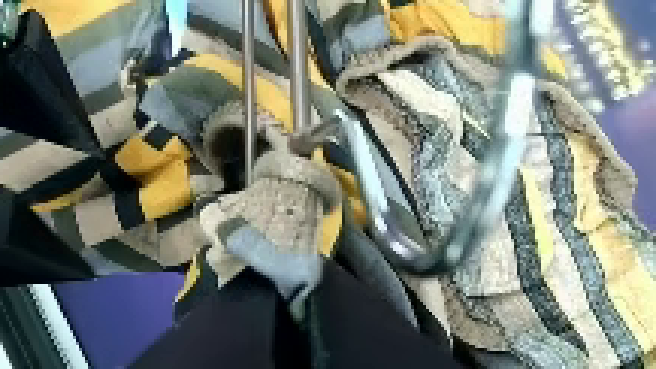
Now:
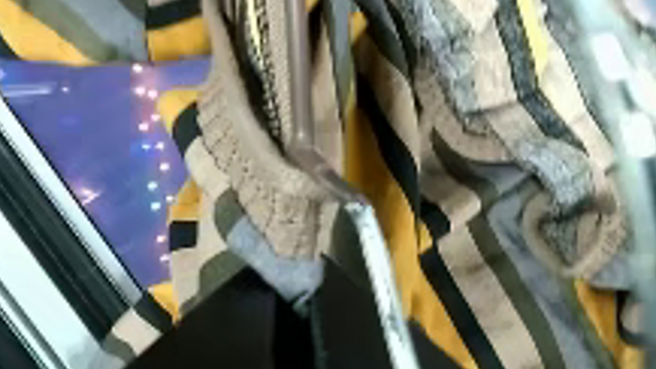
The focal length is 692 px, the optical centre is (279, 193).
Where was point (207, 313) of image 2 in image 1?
on the gripper
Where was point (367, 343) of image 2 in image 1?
on the gripper
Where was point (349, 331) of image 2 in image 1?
on the gripper
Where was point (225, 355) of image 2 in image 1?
on the gripper
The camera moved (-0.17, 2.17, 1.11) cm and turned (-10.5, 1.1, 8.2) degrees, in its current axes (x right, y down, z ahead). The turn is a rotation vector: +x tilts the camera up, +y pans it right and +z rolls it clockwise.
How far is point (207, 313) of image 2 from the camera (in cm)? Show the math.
In image 1: it moves with the camera, so can't triangulate
Estimated depth ≈ 12.4 cm
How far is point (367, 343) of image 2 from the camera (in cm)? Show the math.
In image 1: it moves with the camera, so can't triangulate
Estimated depth ≈ 11.3 cm
